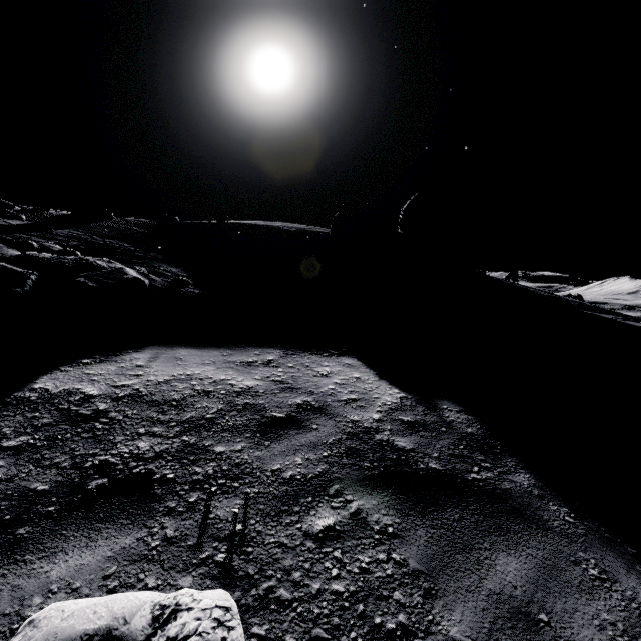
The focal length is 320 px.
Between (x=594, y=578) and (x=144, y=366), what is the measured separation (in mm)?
4422

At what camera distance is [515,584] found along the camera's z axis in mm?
1932

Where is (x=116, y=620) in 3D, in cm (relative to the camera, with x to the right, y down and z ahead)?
(-76, 112, 120)

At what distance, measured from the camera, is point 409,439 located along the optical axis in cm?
306

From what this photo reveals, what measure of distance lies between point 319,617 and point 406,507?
0.95m

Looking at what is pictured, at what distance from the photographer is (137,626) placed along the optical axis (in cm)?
120

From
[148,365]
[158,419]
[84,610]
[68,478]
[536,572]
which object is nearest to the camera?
[84,610]

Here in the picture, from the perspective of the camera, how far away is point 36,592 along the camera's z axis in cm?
164

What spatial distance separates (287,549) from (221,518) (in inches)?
19.1

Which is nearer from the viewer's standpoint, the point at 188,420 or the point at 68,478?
the point at 68,478

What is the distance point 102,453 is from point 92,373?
143 centimetres

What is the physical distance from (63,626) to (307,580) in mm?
1157

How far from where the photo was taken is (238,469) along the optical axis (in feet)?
8.24

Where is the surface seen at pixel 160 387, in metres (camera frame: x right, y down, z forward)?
(-1.71, 0.71, 3.43)

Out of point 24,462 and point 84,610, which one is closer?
point 84,610

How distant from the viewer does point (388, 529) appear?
2176 mm

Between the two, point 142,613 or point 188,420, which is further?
point 188,420

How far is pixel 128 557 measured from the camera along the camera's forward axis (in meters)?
1.84

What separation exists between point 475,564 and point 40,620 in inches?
87.0

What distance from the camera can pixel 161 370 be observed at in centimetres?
383

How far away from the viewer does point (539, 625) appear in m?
1.75

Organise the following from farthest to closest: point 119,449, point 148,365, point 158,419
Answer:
point 148,365 → point 158,419 → point 119,449

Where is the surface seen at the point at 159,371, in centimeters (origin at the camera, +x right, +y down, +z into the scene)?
(-191, 60, 380)
